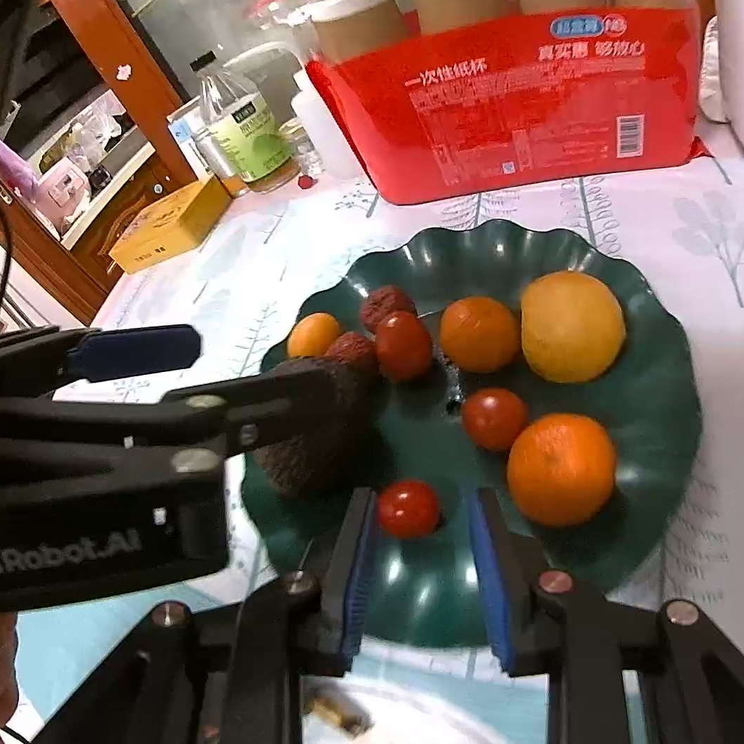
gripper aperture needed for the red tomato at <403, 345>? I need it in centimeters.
about 3 centimeters
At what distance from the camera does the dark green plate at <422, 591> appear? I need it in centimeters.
about 17 centimeters
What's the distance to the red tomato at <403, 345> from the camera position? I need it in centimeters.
about 22 centimeters
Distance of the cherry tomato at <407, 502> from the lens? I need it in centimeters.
about 18 centimeters
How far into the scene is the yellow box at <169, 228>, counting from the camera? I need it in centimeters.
about 42 centimeters
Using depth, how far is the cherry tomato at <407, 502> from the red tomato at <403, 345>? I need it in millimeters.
about 82 millimeters
